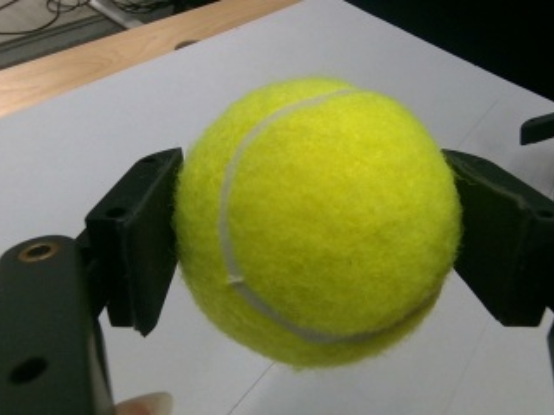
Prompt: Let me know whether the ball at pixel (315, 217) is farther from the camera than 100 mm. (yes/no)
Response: no

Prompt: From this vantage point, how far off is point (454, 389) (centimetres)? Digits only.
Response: 22.2

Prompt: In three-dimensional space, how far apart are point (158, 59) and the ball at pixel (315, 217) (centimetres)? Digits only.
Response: 40.7

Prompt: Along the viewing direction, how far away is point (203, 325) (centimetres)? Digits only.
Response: 22.9

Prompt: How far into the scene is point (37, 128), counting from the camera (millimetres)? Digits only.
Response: 318

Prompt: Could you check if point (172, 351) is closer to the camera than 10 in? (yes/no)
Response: yes

